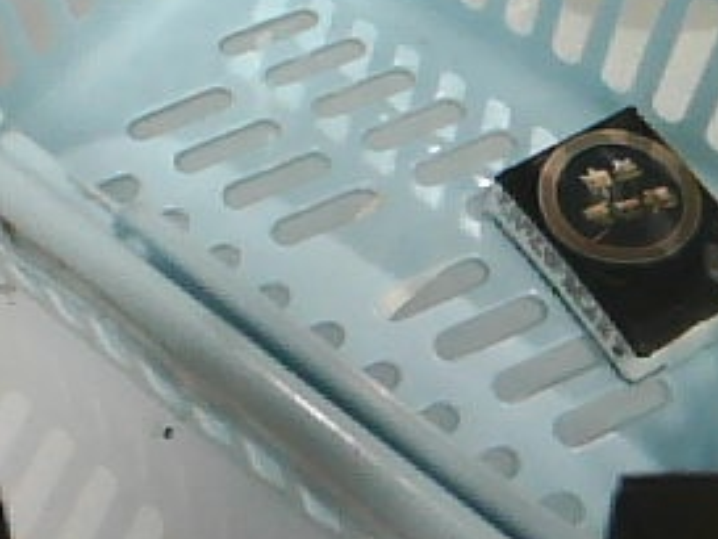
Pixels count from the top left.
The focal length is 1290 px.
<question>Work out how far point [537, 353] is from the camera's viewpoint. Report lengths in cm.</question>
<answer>40.3 cm</answer>
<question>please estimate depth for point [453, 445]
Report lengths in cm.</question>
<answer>19.9 cm</answer>
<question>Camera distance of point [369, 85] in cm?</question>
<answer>45.1 cm</answer>
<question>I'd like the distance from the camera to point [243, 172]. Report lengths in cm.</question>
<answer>43.3 cm</answer>
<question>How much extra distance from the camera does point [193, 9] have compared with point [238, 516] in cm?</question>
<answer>8.0 cm</answer>
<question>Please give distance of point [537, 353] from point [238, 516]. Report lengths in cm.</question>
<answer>10.4 cm</answer>
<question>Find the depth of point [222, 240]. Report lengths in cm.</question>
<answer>41.9 cm</answer>
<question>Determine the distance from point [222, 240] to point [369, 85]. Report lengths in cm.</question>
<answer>8.0 cm</answer>
